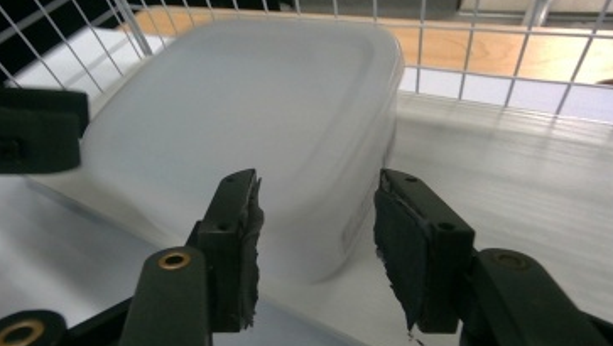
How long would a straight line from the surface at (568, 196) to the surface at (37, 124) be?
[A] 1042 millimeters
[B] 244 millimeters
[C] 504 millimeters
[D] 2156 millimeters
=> [B]
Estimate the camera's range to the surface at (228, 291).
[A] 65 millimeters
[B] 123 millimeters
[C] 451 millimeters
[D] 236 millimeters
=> [A]
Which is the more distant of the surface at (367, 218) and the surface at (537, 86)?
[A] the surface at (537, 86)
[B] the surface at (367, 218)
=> [A]
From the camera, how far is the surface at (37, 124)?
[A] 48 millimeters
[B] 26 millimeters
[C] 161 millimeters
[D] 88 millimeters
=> [C]
